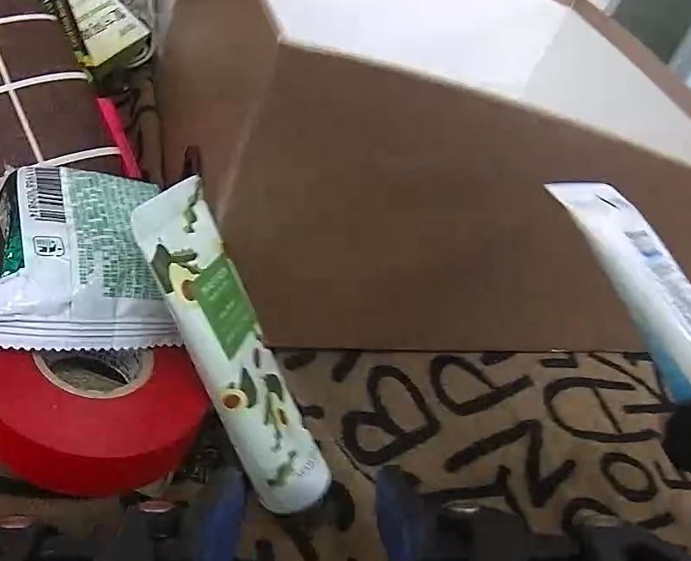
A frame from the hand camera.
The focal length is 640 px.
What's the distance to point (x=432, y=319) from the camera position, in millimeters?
253 millimeters
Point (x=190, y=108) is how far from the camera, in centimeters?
23 centimeters
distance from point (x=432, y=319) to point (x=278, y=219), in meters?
0.09 meters
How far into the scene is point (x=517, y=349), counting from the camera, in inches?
12 inches
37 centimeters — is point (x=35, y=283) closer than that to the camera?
Yes
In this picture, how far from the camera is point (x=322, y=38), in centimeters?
43 centimeters
